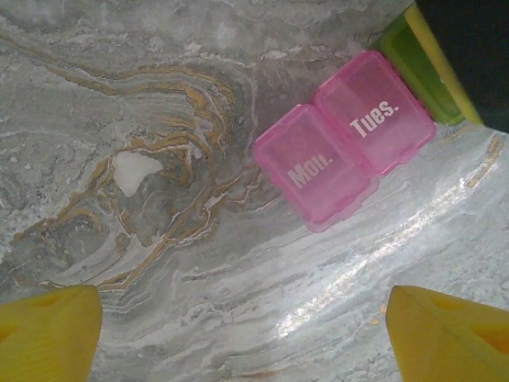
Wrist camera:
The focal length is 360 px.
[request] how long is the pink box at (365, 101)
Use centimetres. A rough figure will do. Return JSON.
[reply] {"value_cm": 4}
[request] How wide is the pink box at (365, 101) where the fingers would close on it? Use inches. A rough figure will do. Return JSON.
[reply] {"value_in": 1}
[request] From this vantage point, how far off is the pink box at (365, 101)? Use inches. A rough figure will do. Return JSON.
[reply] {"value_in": 5}
